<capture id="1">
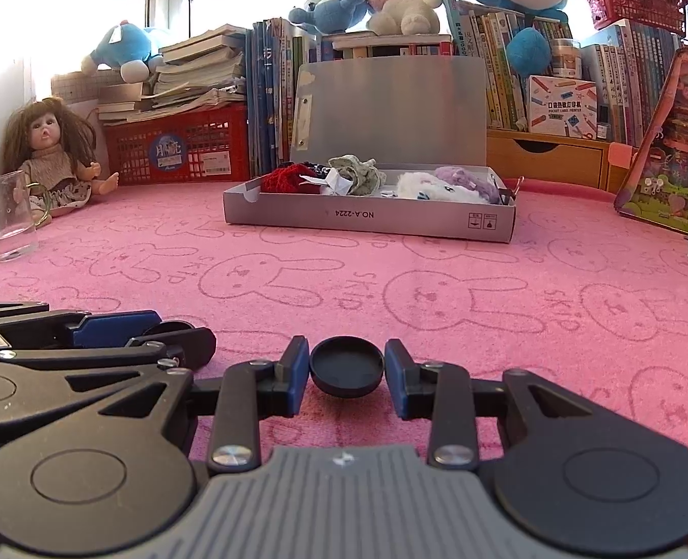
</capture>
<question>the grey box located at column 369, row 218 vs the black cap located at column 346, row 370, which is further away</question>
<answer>the grey box</answer>
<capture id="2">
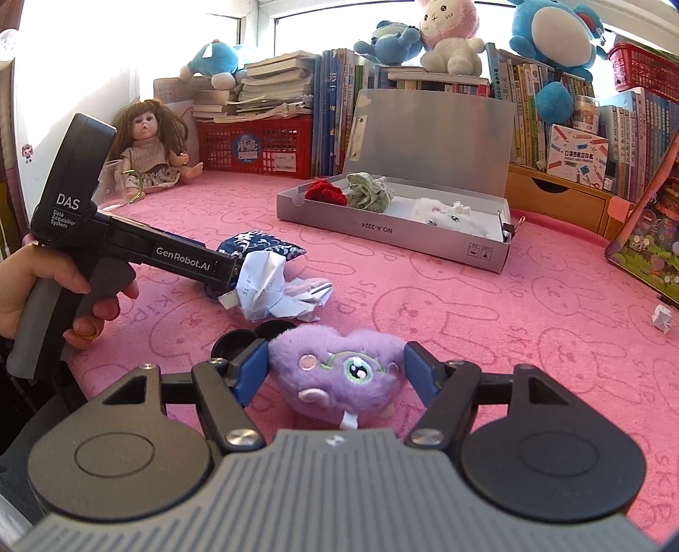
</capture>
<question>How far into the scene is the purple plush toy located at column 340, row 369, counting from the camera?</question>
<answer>approx. 11.7 cm</answer>
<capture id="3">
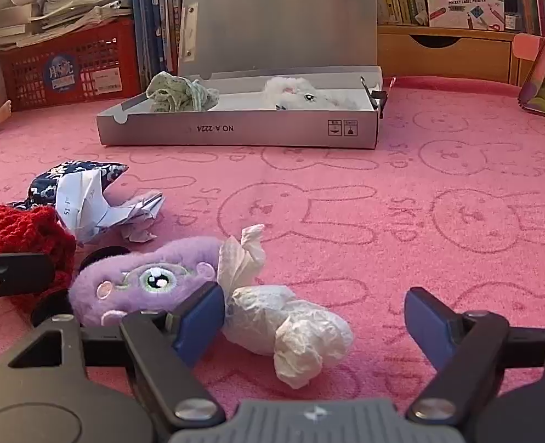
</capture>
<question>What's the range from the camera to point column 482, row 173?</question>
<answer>approx. 29.0 cm</answer>
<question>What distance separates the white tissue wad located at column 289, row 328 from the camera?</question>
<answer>approx. 11.9 cm</answer>
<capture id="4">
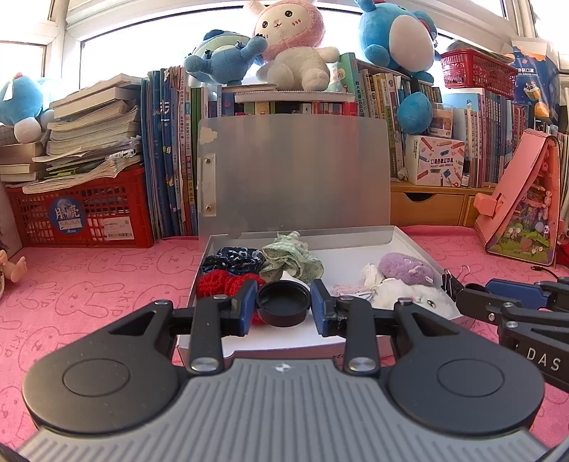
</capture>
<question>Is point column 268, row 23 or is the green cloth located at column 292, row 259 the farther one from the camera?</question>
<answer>point column 268, row 23</answer>
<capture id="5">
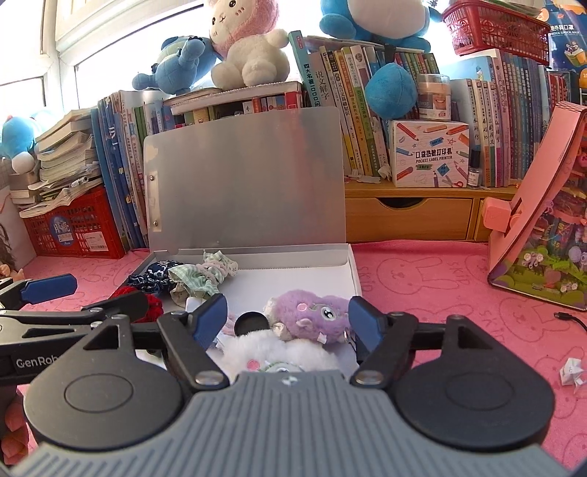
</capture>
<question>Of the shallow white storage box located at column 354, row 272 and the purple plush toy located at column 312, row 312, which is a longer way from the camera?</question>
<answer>the shallow white storage box</answer>
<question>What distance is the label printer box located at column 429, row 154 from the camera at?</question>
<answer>approx. 33.7 cm</answer>
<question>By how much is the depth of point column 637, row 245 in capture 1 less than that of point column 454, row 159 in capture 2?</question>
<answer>19.7 cm</answer>
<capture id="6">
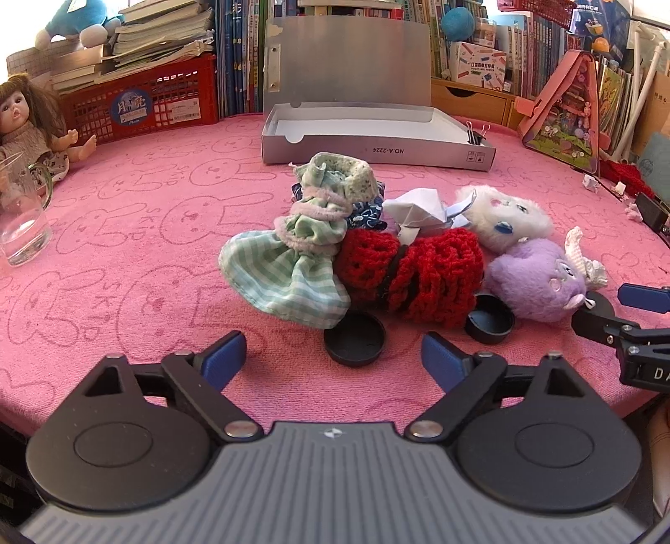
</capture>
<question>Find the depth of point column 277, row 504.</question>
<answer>approx. 4.0 cm</answer>
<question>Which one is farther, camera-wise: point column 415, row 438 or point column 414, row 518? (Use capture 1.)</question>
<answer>point column 415, row 438</answer>
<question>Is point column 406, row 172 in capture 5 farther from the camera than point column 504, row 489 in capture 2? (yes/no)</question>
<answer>yes</answer>
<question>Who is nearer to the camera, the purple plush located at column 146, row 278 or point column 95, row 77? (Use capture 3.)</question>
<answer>the purple plush located at column 146, row 278</answer>
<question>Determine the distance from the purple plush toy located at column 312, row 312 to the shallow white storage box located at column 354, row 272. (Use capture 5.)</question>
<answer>approx. 8.7 cm</answer>
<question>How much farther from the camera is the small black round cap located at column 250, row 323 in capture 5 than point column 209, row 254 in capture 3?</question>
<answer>6.4 cm</answer>
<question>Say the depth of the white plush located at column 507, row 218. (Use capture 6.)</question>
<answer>approx. 20.9 cm</answer>
